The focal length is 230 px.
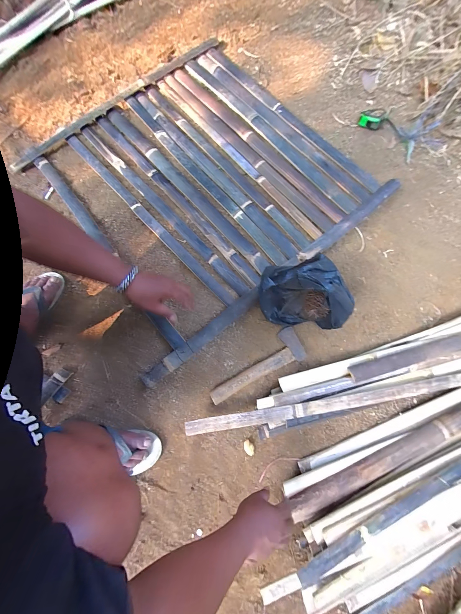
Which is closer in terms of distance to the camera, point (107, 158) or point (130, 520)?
point (130, 520)

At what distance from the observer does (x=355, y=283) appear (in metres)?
0.681

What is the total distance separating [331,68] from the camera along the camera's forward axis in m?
0.881

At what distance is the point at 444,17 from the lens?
0.814 m

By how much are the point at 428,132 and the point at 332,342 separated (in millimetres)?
810

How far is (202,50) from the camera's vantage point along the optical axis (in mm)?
887

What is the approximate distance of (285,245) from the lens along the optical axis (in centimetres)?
69.3

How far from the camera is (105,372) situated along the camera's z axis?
2.051ft

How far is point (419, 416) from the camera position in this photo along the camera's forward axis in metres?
0.614

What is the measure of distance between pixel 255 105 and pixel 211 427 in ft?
3.438

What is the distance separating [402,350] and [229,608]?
0.723m

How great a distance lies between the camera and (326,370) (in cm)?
59.7

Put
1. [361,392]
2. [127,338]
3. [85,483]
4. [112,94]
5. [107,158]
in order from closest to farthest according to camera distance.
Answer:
[85,483], [361,392], [127,338], [107,158], [112,94]

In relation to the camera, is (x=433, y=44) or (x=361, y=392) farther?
(x=433, y=44)

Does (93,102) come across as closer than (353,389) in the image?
No

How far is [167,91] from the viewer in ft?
2.809

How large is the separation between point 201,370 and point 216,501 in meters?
0.307

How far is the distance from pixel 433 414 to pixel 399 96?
3.476 feet

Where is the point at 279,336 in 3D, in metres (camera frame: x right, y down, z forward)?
(0.130, 0.079, 0.631)

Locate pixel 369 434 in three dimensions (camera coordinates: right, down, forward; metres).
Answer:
(0.357, 0.329, 0.605)

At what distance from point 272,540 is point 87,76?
151.0 centimetres

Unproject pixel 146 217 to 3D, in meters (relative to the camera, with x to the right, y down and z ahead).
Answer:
(-0.256, -0.273, 0.719)

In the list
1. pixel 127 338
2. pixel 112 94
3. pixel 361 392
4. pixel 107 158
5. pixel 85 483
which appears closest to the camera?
pixel 85 483
